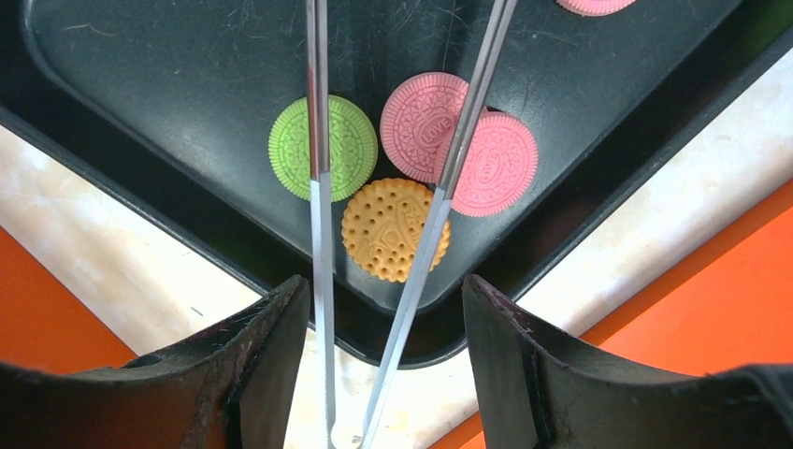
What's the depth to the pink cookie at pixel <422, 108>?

6.4 inches

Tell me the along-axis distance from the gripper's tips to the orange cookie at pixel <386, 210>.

1.5 inches

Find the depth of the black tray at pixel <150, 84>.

6.5 inches

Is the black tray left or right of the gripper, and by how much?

Left: 3.8 inches

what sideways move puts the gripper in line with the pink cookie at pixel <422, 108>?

Right: 0.6 inches

